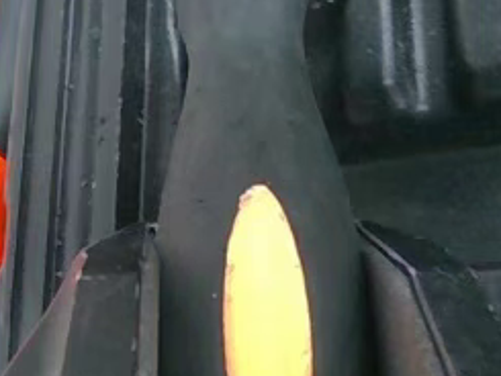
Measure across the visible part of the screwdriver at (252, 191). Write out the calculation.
Real size ≈ 1.9 cm
Edge pixels: (162, 192), (346, 191)
Apparent size = √((346 - 162)² + (192 - 191)²) = 184 px
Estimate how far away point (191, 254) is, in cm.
8.1
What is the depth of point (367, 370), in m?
0.077
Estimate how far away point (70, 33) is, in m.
0.121
